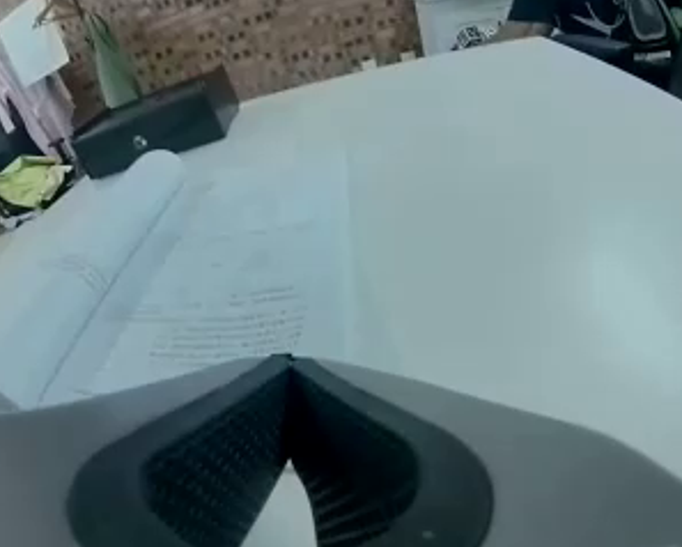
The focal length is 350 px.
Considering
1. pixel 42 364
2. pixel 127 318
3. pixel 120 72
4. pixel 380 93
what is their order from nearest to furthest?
pixel 42 364, pixel 127 318, pixel 380 93, pixel 120 72

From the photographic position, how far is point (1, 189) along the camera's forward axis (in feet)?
4.693

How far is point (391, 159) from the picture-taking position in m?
0.289

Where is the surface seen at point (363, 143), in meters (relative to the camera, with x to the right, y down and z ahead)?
(0.024, -0.125, 0.321)

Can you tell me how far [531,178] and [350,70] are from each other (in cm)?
200.8

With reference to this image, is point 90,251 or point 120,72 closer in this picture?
point 90,251

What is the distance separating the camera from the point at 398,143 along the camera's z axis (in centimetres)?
30.5

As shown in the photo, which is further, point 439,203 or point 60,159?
point 60,159

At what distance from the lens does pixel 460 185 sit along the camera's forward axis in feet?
0.798

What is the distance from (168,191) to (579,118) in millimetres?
396

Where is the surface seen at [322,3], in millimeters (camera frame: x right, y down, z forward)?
(-67, -1507, 1573)

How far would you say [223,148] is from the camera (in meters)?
0.398

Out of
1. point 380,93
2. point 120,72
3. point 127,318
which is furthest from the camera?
point 120,72

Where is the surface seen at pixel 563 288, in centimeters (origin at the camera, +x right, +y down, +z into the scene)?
(11.0, 1.1, 16.4)

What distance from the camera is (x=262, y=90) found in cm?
196.4

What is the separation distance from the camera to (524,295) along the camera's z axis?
0.168 m

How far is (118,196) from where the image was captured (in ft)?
0.899

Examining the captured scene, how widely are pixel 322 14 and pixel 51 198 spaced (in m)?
2.061

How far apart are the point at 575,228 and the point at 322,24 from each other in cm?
204.7

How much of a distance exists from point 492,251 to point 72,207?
0.495 m

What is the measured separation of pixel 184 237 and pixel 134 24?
7.706ft

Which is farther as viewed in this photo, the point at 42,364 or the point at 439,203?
the point at 439,203

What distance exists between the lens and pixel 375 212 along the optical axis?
0.795 feet
